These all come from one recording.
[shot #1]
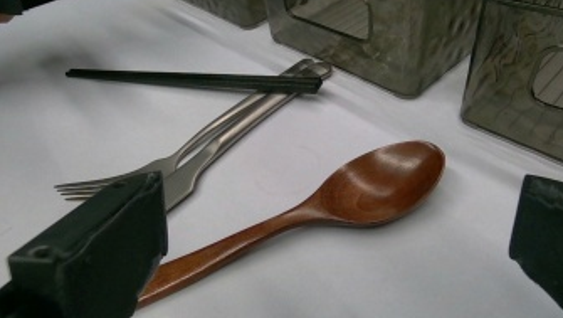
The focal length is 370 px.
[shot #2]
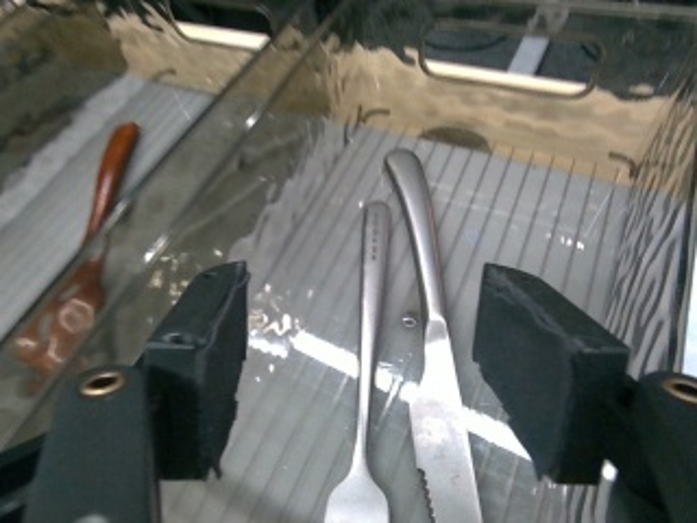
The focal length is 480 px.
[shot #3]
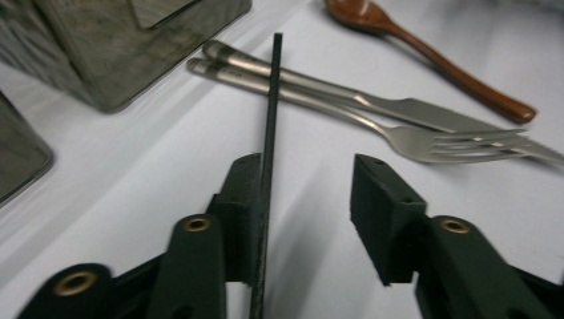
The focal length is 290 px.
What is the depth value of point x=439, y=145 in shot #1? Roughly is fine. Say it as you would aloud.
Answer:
twenty centimetres
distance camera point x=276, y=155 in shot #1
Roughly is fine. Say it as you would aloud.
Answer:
twenty-two centimetres
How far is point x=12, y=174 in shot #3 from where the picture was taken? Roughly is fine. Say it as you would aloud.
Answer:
twelve centimetres
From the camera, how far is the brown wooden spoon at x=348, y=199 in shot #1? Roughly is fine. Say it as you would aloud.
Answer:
seventeen centimetres
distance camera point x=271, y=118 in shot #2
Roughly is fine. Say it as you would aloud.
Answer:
twenty centimetres
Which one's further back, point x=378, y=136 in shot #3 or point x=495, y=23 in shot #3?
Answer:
point x=495, y=23 in shot #3
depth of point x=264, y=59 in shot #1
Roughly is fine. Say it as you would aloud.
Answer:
thirty centimetres
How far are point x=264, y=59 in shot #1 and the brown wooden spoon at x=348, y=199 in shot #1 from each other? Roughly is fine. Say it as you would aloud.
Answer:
seventeen centimetres
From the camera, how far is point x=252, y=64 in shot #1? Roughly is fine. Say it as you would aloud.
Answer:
thirty centimetres
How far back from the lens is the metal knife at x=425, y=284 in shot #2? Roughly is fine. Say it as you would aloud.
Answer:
twenty-two centimetres
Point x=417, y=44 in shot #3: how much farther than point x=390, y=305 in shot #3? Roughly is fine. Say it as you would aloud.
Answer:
nine centimetres
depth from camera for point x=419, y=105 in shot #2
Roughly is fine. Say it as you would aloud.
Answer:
twenty-seven centimetres
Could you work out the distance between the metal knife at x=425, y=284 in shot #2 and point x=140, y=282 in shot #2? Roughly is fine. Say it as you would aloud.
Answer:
twelve centimetres
